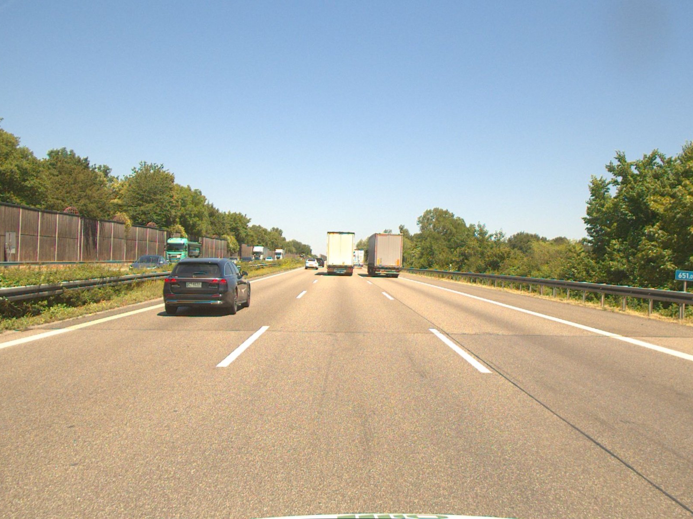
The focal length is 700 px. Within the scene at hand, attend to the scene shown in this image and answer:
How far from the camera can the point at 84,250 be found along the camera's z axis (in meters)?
79.1

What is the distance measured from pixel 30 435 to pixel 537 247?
45.9m

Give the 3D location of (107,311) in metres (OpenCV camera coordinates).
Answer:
(-6.70, 1.39, 19.68)

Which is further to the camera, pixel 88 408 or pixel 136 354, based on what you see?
pixel 136 354

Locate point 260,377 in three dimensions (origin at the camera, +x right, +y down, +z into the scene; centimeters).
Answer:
(-112, 145, 905)

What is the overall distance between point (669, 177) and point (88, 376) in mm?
30499

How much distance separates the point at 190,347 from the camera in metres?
11.9

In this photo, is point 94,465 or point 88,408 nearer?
point 94,465

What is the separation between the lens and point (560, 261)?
43202mm

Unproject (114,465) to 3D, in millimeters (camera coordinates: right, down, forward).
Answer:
(-1704, 1440, 5162)

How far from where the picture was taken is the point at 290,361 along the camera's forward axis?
10.4m

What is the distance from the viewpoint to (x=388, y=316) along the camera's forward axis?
60.4ft

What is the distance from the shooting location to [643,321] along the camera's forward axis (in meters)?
17.8

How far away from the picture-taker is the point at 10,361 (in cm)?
1008

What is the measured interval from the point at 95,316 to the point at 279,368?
31.0 ft

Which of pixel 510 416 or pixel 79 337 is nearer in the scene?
pixel 510 416

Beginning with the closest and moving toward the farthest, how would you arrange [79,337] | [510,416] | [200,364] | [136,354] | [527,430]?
[527,430] < [510,416] < [200,364] < [136,354] < [79,337]

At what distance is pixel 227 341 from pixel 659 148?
107 feet

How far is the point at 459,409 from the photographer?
728cm

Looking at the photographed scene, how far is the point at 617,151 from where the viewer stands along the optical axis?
3910 centimetres

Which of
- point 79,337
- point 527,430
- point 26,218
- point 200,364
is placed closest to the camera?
point 527,430

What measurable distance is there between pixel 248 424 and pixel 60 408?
198 cm

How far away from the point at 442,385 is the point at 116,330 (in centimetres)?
830
